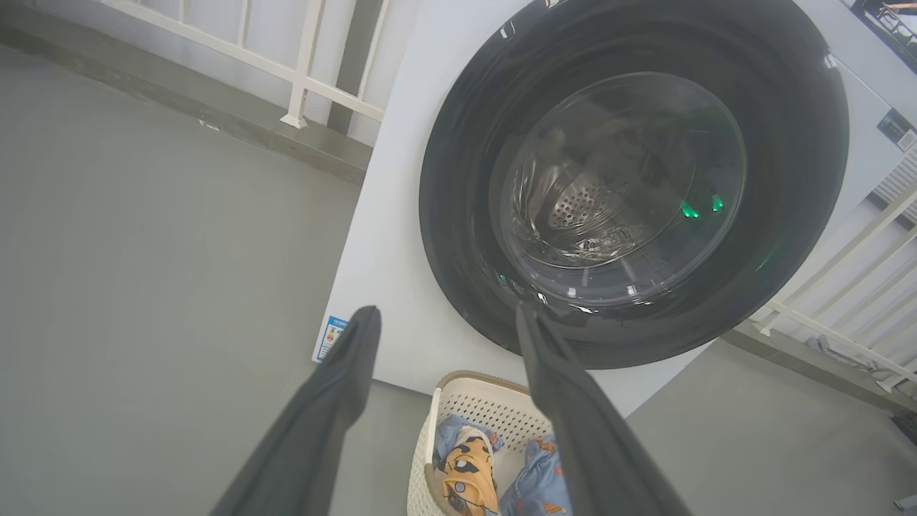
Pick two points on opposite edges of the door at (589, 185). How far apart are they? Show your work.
Actual size ≈ 47.3 cm
Edge pixels: (419, 185), (842, 185)
Size in the image = 842 − 419 = 423 px
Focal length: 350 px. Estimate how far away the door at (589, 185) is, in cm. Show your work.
Depth = focal length × actual size ÷ size in the image = 350 × 47.3 ÷ 423 = 39.1 cm
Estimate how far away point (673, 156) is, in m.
0.43
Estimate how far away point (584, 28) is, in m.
0.32
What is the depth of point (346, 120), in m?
1.28
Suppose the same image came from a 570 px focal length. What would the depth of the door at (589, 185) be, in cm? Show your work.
Depth = focal length × actual size ÷ size in the image = 570 × 47.3 ÷ 423 = 63.7 cm
